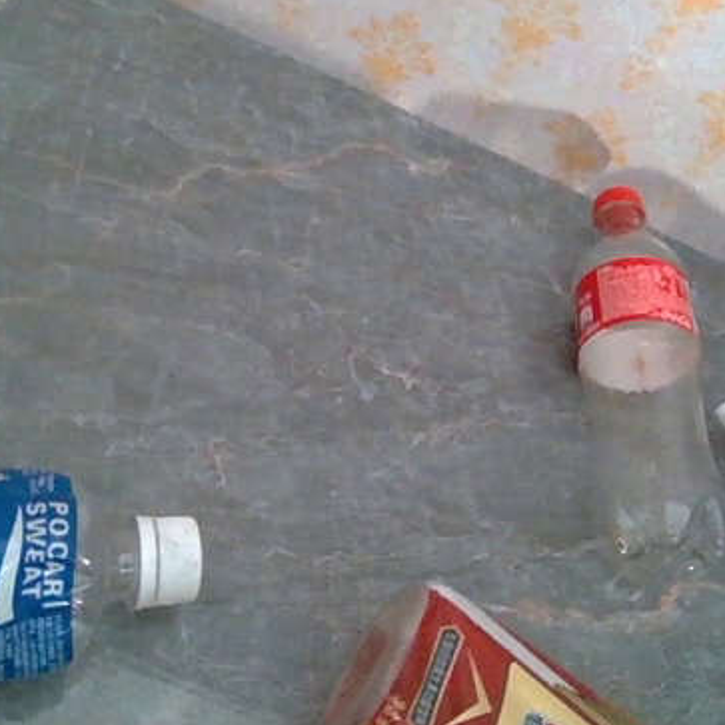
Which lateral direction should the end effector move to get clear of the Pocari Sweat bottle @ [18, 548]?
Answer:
Right.
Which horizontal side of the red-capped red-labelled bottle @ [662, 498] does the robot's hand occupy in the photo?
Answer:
Left.
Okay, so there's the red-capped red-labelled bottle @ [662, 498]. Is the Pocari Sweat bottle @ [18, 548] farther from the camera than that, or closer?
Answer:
Closer.
